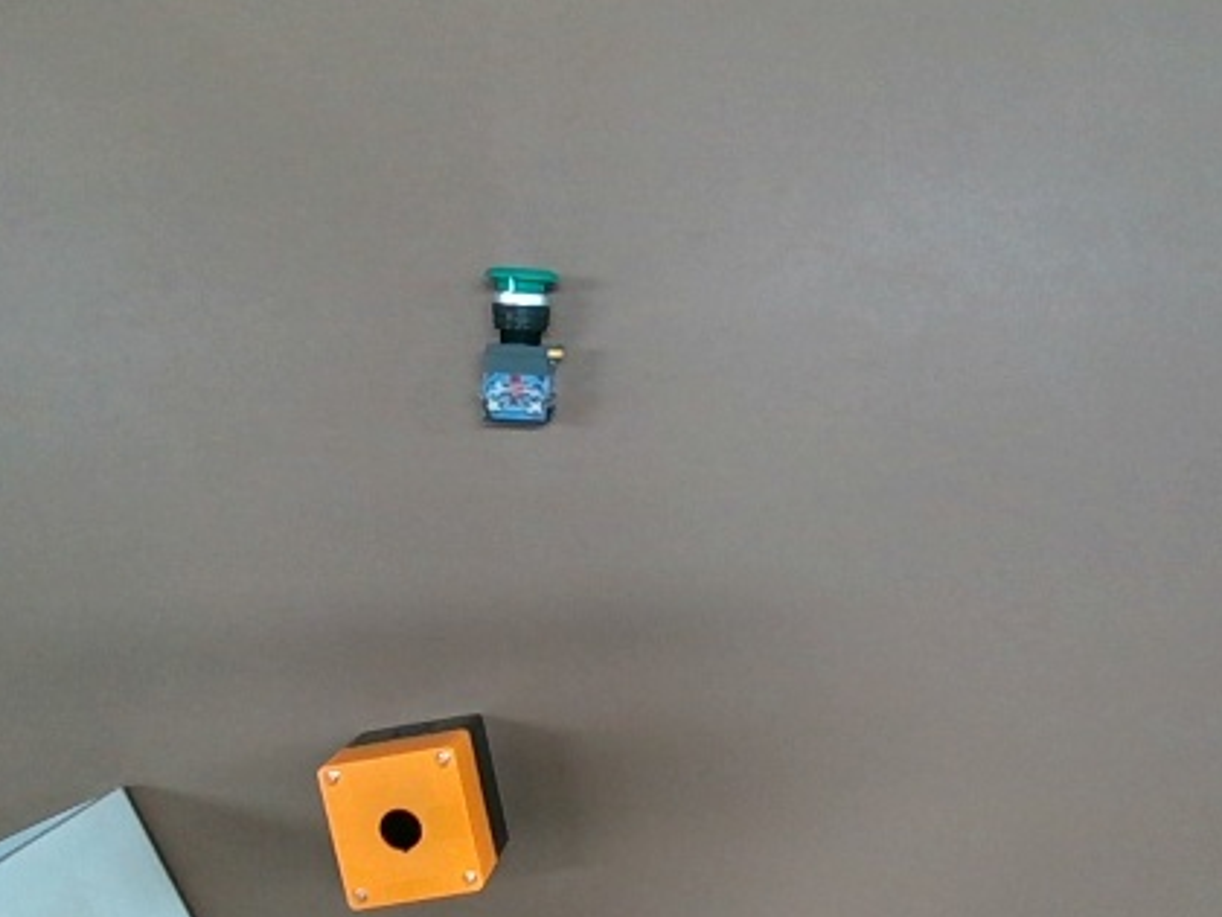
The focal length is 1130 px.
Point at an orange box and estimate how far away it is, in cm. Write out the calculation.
Pixel: (411, 790)
Endpoints: (399, 730), (429, 899)
Span in the image = √((429 - 399)² + (899 - 730)²) = 172 px
Real span ≈ 8.8 cm
Depth = focal length · real span / span in the image = 1130 · 8.8 / 172 = 57.8 cm
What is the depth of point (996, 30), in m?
0.570
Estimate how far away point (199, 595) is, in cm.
62.1
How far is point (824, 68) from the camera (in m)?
0.575
